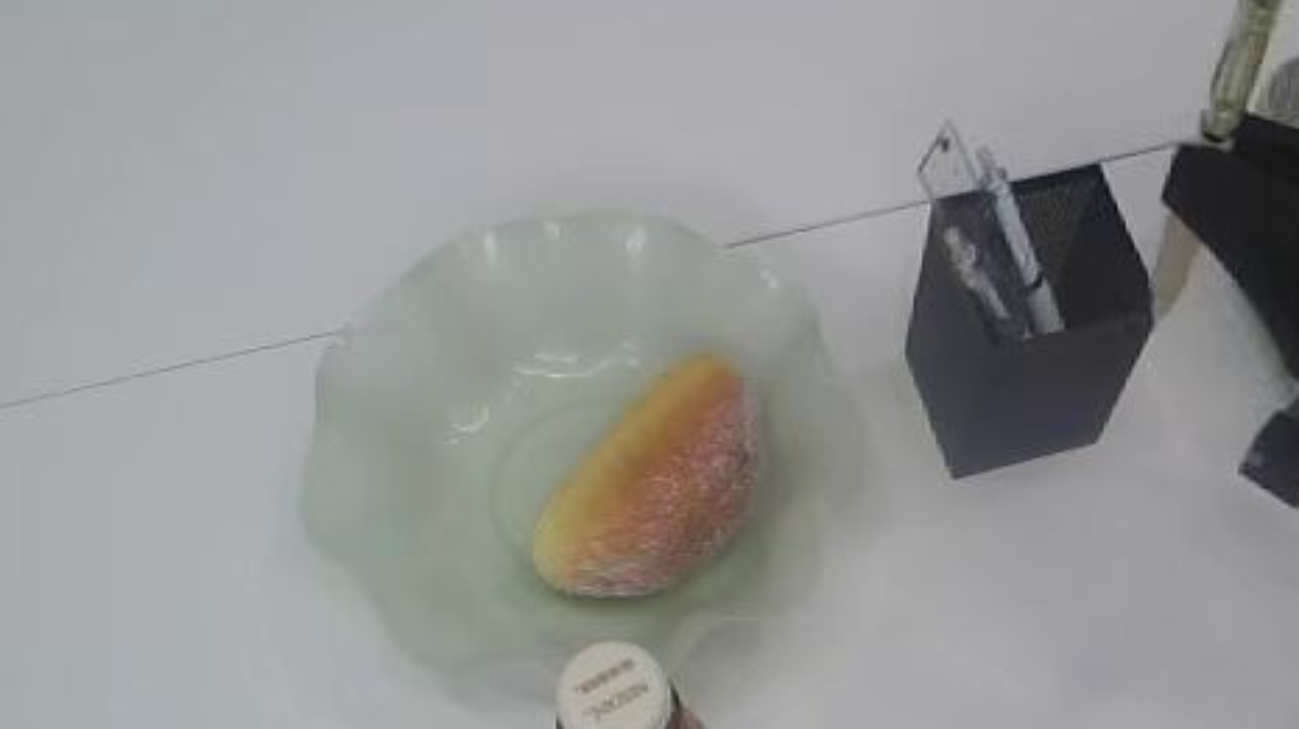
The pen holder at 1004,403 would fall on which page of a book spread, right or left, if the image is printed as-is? right
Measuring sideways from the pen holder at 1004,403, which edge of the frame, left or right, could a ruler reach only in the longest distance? left
